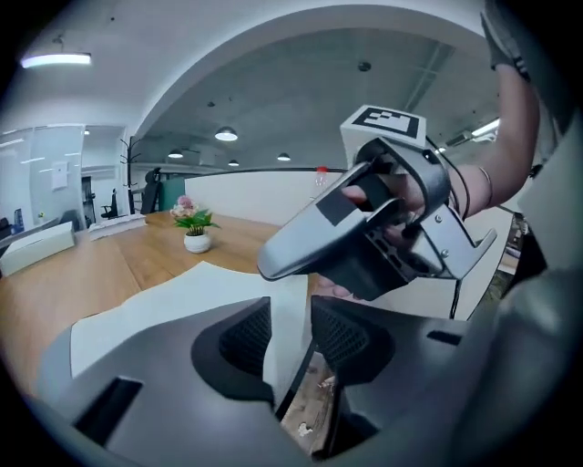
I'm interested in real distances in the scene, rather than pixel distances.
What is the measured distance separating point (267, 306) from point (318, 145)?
4988mm

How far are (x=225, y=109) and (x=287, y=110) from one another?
1612mm

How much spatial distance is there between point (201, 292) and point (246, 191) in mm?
491

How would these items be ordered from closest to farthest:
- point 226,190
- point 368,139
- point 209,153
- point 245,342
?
1. point 245,342
2. point 368,139
3. point 226,190
4. point 209,153

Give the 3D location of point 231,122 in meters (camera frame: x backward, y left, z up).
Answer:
(-3.263, 1.689, 3.146)

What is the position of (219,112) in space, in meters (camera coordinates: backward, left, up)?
(-2.726, 1.819, 3.073)

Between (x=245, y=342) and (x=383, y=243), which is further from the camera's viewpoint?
(x=383, y=243)

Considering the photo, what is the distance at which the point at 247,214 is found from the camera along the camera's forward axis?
1.973 feet

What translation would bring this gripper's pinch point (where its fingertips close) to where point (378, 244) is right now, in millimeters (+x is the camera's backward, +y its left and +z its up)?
(-15, -82, 38)

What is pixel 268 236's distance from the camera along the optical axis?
1.351 ft

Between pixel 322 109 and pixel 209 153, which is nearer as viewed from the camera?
pixel 322 109

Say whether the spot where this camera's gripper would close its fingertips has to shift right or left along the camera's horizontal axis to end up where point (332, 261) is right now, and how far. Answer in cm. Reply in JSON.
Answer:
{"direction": "right", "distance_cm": 3.2}

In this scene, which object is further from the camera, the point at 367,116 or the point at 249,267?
the point at 249,267

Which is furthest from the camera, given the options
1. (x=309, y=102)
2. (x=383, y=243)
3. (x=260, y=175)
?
(x=309, y=102)

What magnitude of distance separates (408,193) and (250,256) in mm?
282

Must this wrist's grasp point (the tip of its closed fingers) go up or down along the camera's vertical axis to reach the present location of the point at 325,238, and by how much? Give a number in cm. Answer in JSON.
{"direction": "up", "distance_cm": 4.7}

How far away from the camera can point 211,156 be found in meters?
4.565

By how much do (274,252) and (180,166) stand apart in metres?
6.048

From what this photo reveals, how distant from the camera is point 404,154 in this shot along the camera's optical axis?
81 millimetres

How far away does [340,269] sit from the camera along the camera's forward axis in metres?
0.123

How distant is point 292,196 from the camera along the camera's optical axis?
49.8 centimetres

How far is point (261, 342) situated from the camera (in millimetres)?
60

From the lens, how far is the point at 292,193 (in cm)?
49.6

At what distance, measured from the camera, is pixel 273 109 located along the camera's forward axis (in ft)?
9.580

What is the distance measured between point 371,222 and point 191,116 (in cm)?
468.9

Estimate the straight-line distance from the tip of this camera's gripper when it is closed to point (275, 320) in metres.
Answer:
0.057

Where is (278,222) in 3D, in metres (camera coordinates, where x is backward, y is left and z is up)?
(-0.545, 0.045, 0.031)
